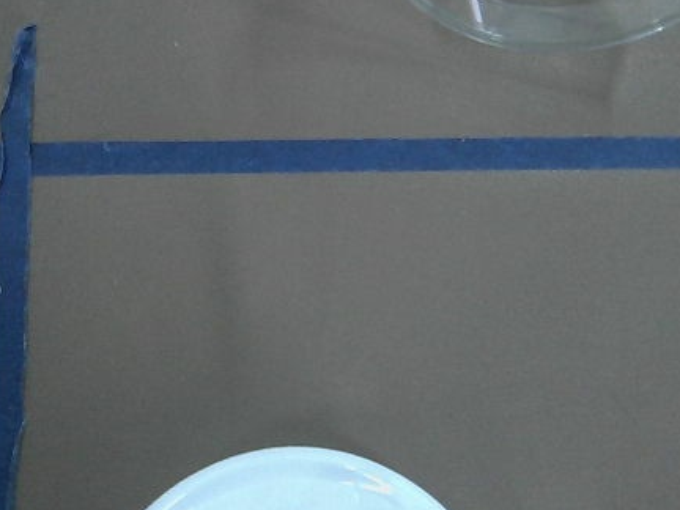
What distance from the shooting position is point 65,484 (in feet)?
0.62

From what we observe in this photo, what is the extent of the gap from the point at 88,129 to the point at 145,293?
50 mm

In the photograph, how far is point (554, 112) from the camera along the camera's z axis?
221mm

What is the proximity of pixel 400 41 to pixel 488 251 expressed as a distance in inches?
2.65

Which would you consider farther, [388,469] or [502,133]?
[502,133]

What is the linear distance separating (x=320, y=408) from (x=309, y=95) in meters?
0.09

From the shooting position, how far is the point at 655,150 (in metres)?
0.22

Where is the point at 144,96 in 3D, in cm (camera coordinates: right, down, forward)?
(-5.6, -4.6, 20.8)

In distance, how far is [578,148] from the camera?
0.22m

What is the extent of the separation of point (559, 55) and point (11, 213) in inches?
6.53

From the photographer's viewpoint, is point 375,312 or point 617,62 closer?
point 375,312

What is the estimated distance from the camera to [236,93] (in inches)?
8.33

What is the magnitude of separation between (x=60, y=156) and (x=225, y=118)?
4.8 cm

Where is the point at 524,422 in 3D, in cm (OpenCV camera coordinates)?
(5.1, 4.6, 20.5)

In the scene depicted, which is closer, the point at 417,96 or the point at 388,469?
the point at 388,469

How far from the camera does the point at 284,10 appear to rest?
0.22m

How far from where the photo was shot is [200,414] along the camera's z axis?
196 millimetres

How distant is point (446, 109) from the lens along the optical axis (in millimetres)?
218

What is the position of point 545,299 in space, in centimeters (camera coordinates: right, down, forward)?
(5.8, 1.3, 21.1)

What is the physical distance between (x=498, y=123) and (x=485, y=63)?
19 mm

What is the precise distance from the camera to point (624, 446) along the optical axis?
0.21 metres
